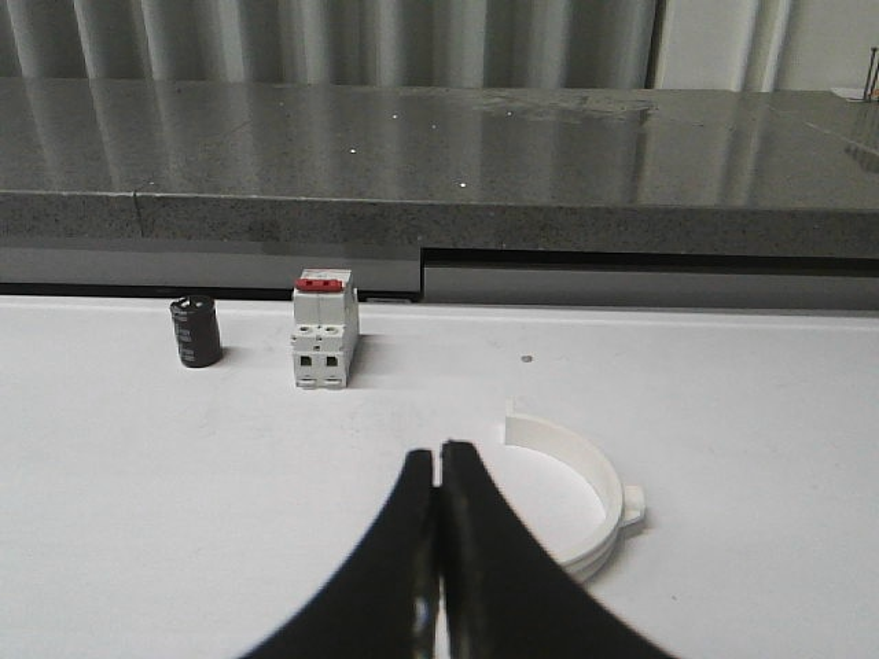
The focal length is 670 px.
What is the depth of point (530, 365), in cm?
50.2
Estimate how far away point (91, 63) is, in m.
1.063
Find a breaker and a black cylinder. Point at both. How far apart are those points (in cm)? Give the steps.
Breaker: pixel (324, 294), depth ~ 45.6 cm
Black cylinder: pixel (194, 315), depth ~ 47.8 cm
Gap across the image ~ 9.6 cm
Depth gap = 47.8 - 45.6 = 2.2 cm
Distance = sqrt(gap across the image**2 + depth gap**2) = sqrt(9.6**2 + 2.2**2) = 9.8 cm
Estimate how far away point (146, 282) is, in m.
0.592
